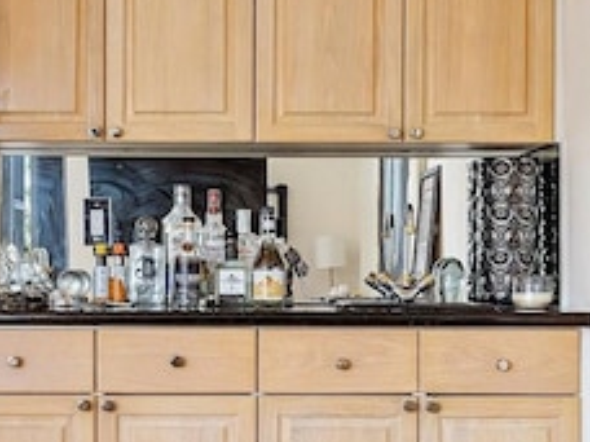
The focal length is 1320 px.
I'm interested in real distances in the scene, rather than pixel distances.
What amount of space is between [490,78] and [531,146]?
0.74 feet

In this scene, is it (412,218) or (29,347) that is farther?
(412,218)

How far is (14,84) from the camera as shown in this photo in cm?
366

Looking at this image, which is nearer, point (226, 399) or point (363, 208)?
point (226, 399)

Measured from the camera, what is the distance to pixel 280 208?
3.97 metres

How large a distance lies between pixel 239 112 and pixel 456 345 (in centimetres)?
88

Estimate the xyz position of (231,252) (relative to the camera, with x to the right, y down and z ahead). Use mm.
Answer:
(-192, 94, 3973)

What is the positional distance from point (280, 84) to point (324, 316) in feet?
2.29

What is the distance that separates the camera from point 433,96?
12.2 ft

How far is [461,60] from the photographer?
374cm

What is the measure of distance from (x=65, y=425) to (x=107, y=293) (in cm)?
59

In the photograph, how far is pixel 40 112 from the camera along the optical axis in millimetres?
3661

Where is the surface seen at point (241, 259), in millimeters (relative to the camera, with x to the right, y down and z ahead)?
(-160, 117, 3966)

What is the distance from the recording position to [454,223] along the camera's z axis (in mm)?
3955

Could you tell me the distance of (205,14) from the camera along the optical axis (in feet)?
12.1

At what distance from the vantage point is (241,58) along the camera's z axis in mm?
3687

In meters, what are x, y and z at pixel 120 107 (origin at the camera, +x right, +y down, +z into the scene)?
(-0.49, -0.32, 3.67)

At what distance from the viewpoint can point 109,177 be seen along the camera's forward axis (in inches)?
155

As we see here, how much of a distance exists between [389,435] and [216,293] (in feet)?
2.53

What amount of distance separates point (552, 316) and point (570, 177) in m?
0.43
